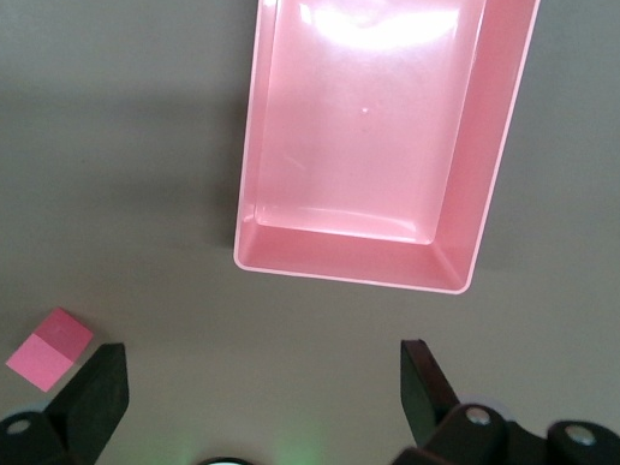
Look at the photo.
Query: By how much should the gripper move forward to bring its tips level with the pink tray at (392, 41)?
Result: 35.3 cm.
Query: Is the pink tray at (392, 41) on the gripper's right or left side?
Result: Right.
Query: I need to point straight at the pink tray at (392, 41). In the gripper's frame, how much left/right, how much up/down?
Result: Right by 11.8 cm, up by 16.6 cm.
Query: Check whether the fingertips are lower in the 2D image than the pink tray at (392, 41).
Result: Yes.
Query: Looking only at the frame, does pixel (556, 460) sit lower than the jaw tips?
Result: Yes.
